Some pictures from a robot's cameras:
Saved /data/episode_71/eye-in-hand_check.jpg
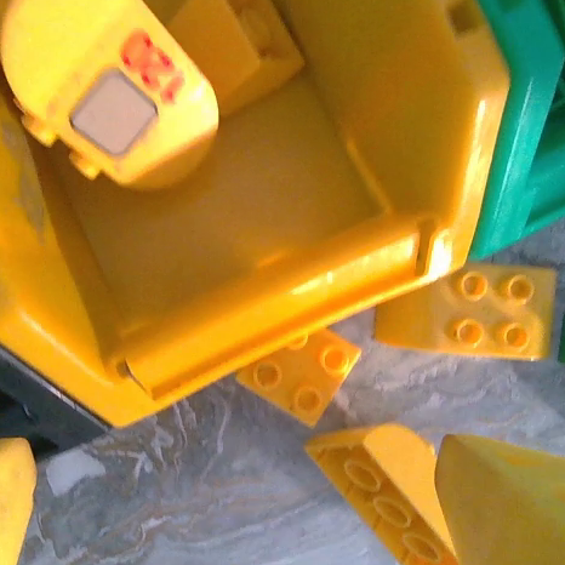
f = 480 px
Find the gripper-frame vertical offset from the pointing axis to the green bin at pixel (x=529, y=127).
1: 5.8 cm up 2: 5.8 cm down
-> 1: 5.8 cm up
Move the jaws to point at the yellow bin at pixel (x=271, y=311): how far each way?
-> 1.1 cm to the right / 0.7 cm up
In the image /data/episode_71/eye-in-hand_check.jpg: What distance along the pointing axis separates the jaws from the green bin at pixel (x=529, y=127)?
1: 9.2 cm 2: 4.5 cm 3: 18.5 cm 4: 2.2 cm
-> 2: 4.5 cm
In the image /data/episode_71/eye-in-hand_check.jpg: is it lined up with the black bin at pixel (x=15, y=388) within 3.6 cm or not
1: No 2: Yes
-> 1: No
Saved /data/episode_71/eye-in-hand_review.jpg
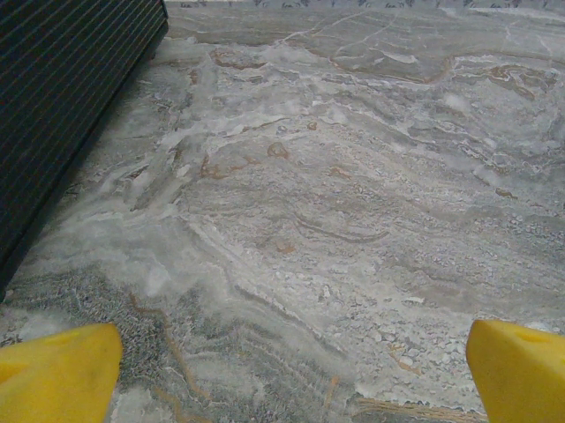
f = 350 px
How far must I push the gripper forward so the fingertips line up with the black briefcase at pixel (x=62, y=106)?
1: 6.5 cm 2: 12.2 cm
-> 2: 12.2 cm
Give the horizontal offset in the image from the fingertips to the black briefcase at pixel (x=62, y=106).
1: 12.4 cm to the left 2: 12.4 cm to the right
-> 1: 12.4 cm to the left
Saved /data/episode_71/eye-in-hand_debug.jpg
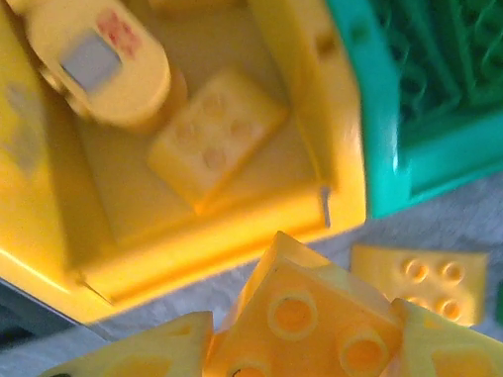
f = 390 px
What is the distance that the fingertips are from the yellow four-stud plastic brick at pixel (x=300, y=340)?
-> 1.8 cm
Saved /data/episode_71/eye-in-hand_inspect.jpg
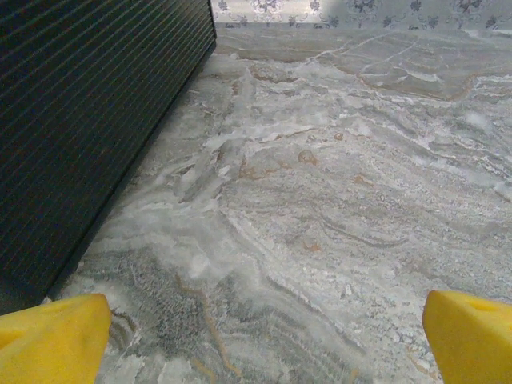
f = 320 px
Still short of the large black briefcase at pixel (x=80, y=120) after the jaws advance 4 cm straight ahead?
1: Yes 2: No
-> 1: Yes
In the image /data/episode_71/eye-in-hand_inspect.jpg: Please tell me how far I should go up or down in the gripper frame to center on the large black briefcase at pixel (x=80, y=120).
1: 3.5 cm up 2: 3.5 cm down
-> 1: 3.5 cm up
